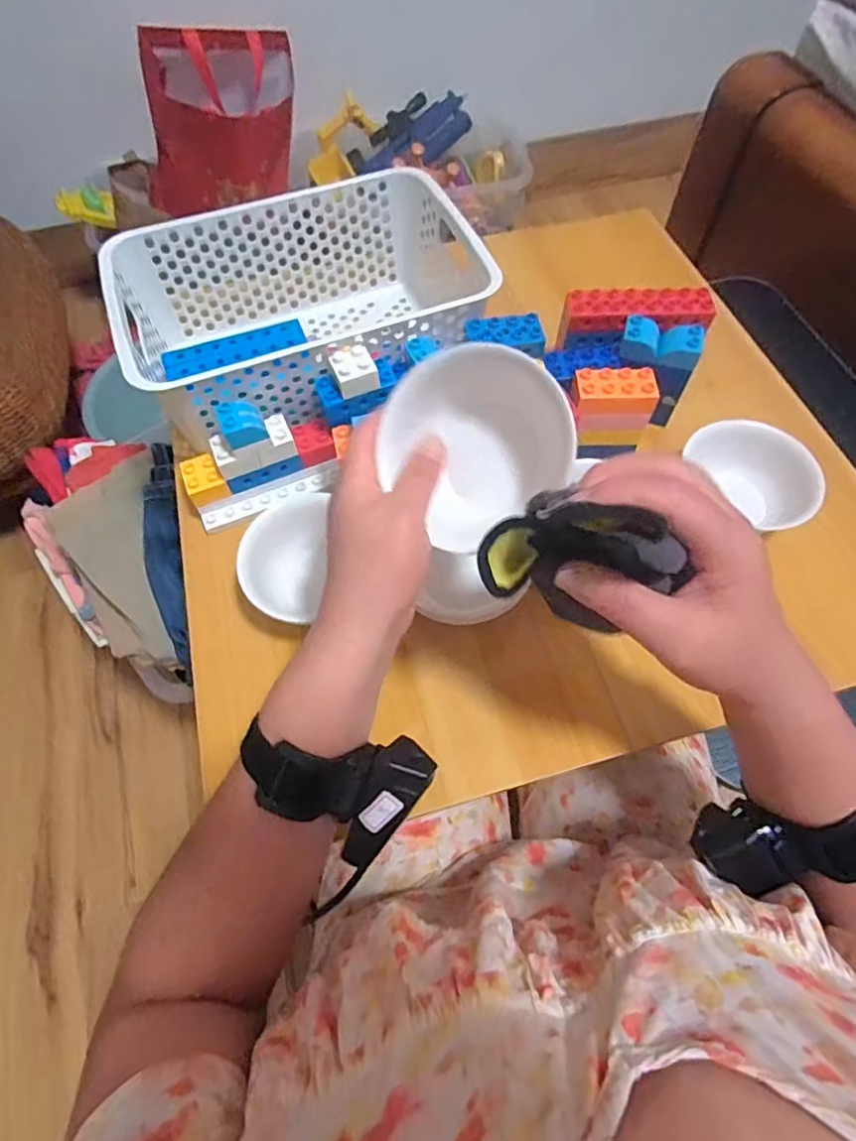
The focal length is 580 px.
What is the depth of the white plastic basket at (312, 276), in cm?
53.5
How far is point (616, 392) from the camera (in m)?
0.461
